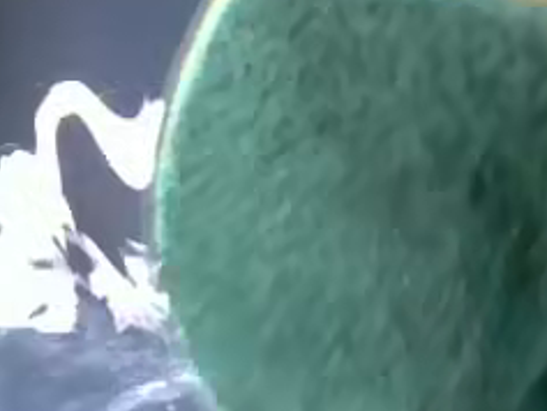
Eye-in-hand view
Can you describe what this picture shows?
A large green object with a rough-looking surface and a rounded edge fills most of the view, beside a bright white swan-like shape on a dark grey-blue background.
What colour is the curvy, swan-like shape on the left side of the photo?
Bright white
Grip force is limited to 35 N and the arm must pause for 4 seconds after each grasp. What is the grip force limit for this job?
The grip force limit is 35 N.
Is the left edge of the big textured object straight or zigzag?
Curved
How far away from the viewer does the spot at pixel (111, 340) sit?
Close to 0.107 m.
